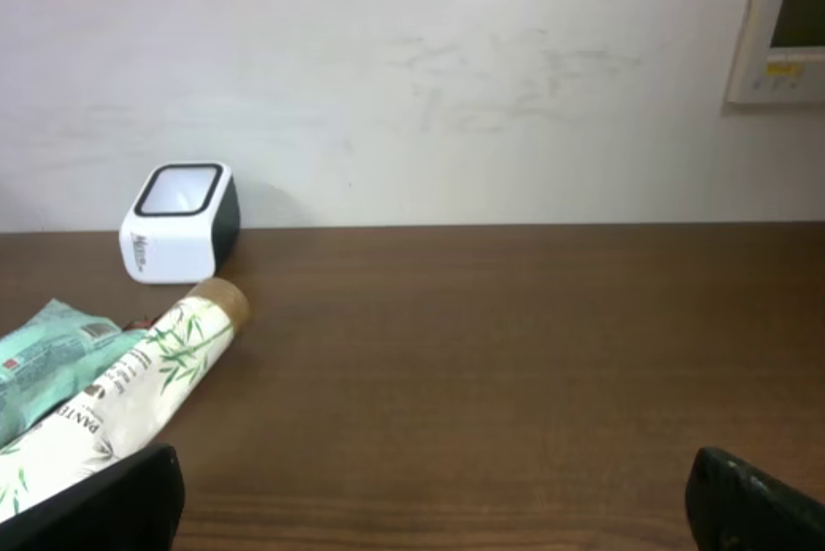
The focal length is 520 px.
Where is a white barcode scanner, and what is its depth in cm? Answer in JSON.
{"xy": [180, 224], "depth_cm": 49.2}
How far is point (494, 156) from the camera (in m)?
0.594
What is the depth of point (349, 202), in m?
0.620
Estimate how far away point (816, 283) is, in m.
0.500
